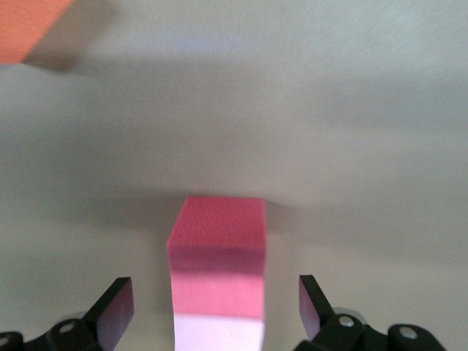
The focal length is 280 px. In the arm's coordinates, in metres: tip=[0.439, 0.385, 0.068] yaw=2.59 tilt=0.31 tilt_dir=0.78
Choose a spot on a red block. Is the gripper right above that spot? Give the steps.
Red block: pixel (217, 235)
Where the gripper would land: (217, 279)
Gap right in the picture: about -0.001 m
Gap up in the picture: about 0.023 m
Picture right, in the arm's axes = (cos(yaw), sin(yaw)) = (cos(2.59), sin(2.59)) = (-0.852, 0.524)
Picture up, in the arm's axes = (-sin(yaw), cos(yaw)) = (-0.524, -0.852)
Move = gap right * picture right + gap up * picture up = -0.001 * (-0.852, 0.524) + 0.023 * (-0.524, -0.852) = (-0.011, -0.020) m
Target = tip + move = (0.439, 0.385) + (-0.011, -0.020) = (0.428, 0.365) m
Distance to move = sqrt((-0.011)^2 + (-0.020)^2) = 0.023 m
Lined up (within 0.02 m)? 0.023 >= 0.02, so no
